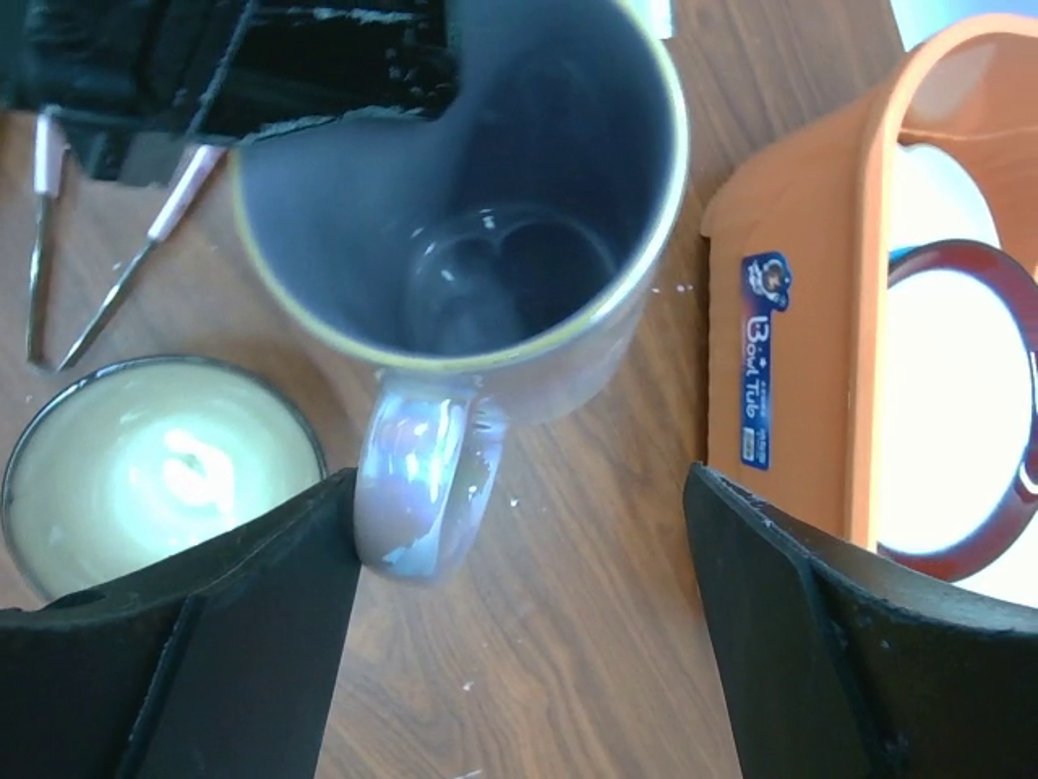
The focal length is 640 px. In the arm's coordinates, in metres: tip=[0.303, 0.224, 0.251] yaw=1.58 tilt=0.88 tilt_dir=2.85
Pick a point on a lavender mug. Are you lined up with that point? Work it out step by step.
Lavender mug: pixel (474, 250)
Spot straight below the gripper: (393, 411)
Offset right in the picture ≈ 0.008 m
Offset up in the picture ≈ 0.066 m
Picture right, in the arm's axes = (cos(yaw), sin(yaw)) = (cos(1.58), sin(1.58)) = (-0.009, 1.000)
Picture up, in the arm's axes = (-sin(yaw), cos(yaw)) = (-1.000, -0.009)
Move = offset right × picture right + offset up × picture up = 0.008 × (-0.009, 1.000) + 0.066 × (-1.000, -0.009) = (-0.066, 0.007) m
Target = tip + move = (0.303, 0.224) + (-0.066, 0.007) = (0.237, 0.231) m
Length of the move = √((-0.066)² + 0.007²) = 0.066 m
Lined up (within 0.02 m)? 0.066 ≥ 0.02, so no
